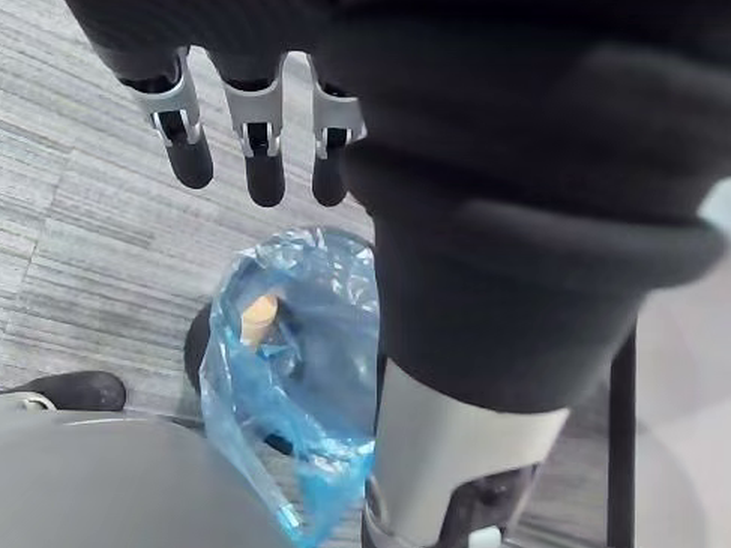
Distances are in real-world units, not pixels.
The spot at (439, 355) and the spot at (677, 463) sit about 105 cm from each other.
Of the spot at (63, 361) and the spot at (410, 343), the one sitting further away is the spot at (63, 361).
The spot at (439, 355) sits 7 cm from the camera.
